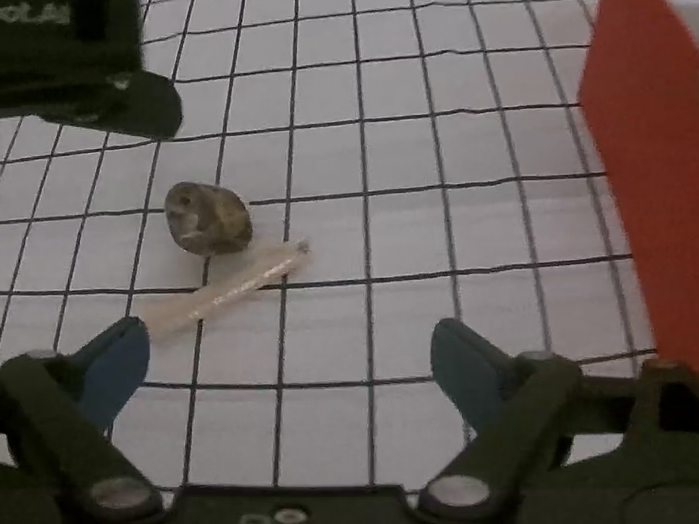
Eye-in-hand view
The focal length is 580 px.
Prompt: What sign is the round snack's horizontal offset from centre if rightward counts as positive, negative or positive?
Response: negative

Prompt: Suppose the round snack gets flicked horizontally so it crosses the whole picture before leaving. Does it go left or right?
Response: right

